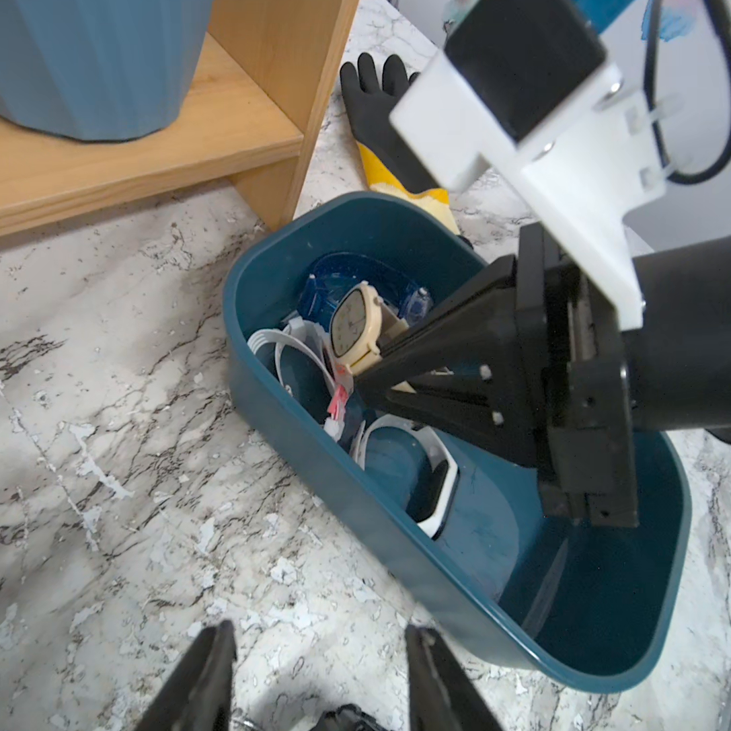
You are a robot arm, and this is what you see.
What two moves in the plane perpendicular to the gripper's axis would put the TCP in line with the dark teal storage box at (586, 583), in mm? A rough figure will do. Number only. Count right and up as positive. [+147, -111]
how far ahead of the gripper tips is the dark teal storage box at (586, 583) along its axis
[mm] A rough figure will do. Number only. 113
